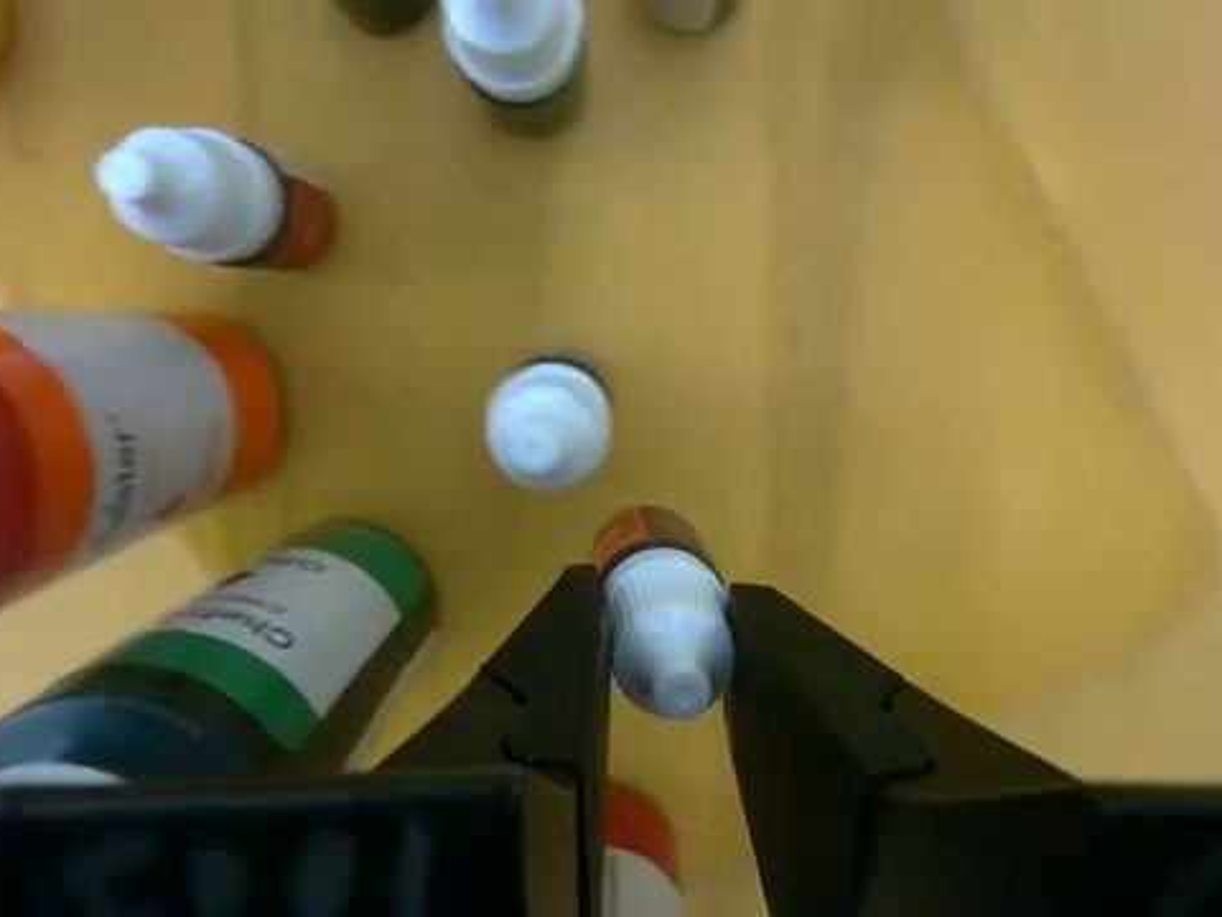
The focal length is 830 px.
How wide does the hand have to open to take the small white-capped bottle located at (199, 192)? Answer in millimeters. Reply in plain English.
The width across the small white-capped bottle located at (199, 192) works out to 17mm.

